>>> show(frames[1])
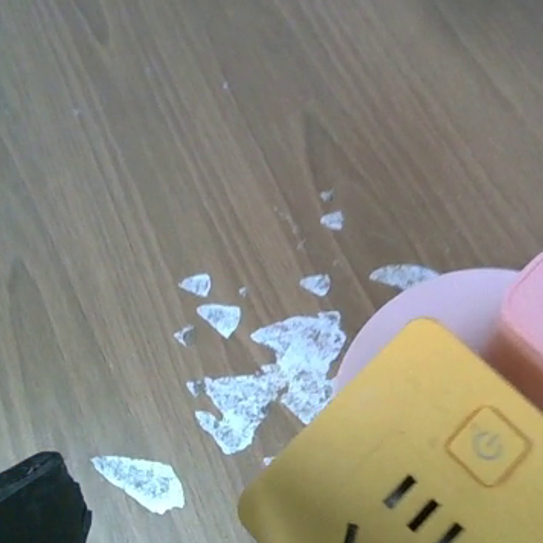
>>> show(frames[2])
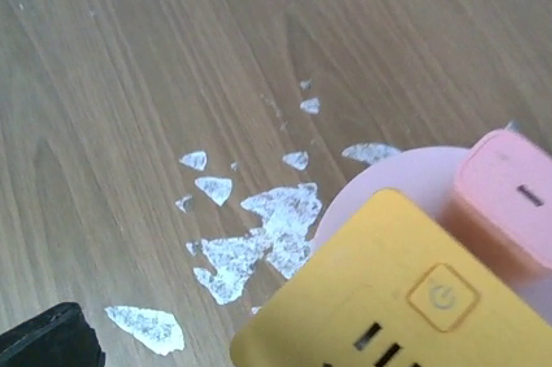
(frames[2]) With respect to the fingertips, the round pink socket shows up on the right side of the frame.
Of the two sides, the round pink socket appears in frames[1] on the right.
